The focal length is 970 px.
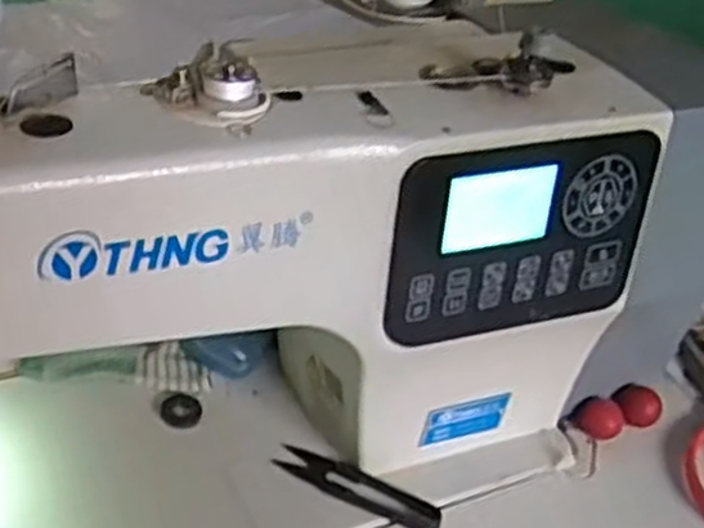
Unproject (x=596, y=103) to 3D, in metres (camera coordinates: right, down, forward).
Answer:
(0.122, -0.081, 0.502)

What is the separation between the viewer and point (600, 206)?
0.516 m

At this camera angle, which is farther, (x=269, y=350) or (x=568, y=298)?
(x=269, y=350)

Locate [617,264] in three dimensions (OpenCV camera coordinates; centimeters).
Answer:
(14.2, 0.0, 54.4)

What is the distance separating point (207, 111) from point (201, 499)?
0.779 ft

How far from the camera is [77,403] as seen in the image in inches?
23.08

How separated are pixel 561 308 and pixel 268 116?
202 mm

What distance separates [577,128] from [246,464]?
264 millimetres

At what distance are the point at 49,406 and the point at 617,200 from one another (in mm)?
349

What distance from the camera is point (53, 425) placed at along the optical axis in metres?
0.573

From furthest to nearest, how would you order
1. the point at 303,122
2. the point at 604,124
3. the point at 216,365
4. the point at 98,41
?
the point at 98,41 > the point at 216,365 > the point at 604,124 > the point at 303,122

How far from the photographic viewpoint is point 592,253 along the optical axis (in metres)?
0.531

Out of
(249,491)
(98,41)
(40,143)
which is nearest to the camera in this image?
(40,143)

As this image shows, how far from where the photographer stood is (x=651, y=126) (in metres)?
0.507

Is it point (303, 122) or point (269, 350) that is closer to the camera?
point (303, 122)

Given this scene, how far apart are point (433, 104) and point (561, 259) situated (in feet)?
0.381

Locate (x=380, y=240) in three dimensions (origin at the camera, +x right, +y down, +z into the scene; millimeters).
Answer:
(13, -11, 466)

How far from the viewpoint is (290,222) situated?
1.437 feet

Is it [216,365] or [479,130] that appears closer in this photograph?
[479,130]

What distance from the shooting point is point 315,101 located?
45.6 cm

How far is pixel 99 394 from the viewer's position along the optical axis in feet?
1.942

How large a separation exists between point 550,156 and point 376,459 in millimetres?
202

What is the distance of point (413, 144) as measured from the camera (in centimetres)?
44.1
